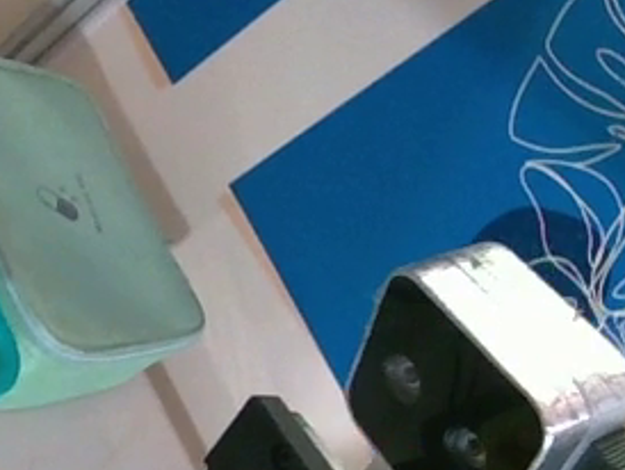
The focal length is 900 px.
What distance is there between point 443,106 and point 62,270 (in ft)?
1.135

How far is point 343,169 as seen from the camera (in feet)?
2.616

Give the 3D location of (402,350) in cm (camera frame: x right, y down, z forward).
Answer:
(1.6, 2.1, 16.4)

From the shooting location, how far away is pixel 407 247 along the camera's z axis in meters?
0.779

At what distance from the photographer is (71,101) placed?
0.734 meters

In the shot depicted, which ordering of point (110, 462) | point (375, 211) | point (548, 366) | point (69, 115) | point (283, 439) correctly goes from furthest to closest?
point (375, 211) → point (69, 115) → point (110, 462) → point (283, 439) → point (548, 366)

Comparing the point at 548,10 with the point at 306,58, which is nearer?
the point at 548,10

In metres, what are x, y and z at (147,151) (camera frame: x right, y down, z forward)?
(-0.159, -0.080, 0.862)

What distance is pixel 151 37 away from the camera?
0.858 m

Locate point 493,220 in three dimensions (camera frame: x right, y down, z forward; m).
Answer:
(0.141, -0.010, 0.755)

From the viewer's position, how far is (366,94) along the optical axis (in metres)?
0.791

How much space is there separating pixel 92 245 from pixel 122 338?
0.083 metres

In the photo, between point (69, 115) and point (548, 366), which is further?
point (69, 115)

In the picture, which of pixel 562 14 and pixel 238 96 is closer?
pixel 562 14

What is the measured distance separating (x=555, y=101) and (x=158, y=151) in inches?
13.81

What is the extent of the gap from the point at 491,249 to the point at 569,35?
0.611 meters

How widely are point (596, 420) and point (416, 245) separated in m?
0.632

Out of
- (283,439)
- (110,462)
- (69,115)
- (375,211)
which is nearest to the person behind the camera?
(283,439)

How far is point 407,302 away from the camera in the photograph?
0.161 meters

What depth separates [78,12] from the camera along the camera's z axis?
86.2 centimetres

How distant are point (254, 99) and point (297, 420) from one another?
2.103ft

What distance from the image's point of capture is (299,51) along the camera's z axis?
0.810 metres

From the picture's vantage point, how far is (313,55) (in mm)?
806
